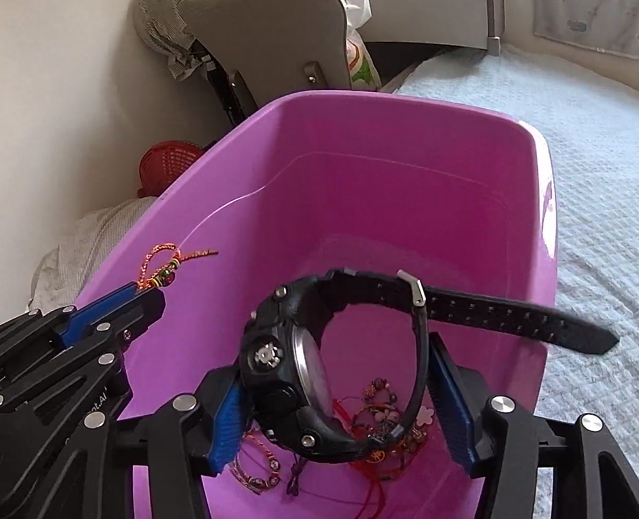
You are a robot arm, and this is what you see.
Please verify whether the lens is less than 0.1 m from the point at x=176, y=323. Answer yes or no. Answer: no
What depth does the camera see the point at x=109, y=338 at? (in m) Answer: 0.11 m.
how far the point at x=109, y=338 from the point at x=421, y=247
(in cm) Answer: 31 cm
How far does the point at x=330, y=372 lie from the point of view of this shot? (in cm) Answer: About 30 cm from the camera.
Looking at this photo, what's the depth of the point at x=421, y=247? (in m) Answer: Looks like 0.34 m.
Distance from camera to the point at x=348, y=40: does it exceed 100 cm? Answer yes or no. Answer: no
